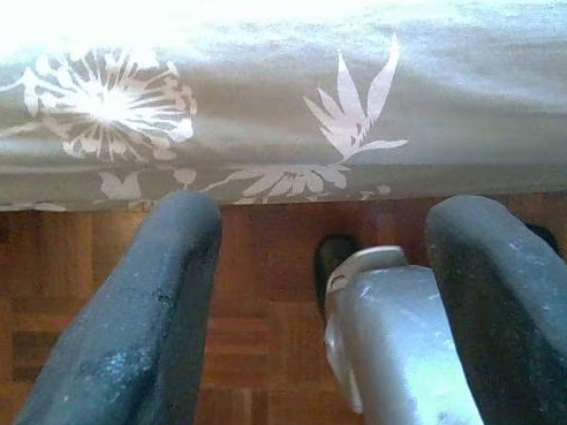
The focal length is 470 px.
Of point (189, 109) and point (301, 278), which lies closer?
point (189, 109)

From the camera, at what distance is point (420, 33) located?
0.686 ft

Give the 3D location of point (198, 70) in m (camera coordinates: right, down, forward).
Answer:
(-0.042, -0.070, 0.226)

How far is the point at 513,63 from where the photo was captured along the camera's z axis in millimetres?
211

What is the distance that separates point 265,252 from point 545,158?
18.59 inches

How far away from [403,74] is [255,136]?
83 millimetres

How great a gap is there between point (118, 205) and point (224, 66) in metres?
0.162

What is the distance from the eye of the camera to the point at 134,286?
6.6 cm

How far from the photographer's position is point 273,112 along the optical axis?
0.770ft

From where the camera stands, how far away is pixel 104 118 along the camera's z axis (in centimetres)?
24.4

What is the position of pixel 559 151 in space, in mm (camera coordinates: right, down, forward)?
(149, -33, 244)

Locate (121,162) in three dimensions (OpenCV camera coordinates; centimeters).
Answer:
(-9.4, -2.9, 26.6)

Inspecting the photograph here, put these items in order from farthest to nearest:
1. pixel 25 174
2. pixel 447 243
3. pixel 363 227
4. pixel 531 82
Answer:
1. pixel 363 227
2. pixel 25 174
3. pixel 531 82
4. pixel 447 243

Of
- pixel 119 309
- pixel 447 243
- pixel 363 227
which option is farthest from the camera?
pixel 363 227

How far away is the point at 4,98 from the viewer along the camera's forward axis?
241mm

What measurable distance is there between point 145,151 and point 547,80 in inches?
8.23

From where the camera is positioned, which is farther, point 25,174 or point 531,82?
point 25,174

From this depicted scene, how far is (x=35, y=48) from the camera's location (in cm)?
23.0

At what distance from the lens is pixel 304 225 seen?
0.669 metres

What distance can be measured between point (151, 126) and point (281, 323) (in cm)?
49.3

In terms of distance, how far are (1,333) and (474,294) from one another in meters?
0.812

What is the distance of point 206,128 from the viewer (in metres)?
0.245

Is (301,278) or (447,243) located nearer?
(447,243)
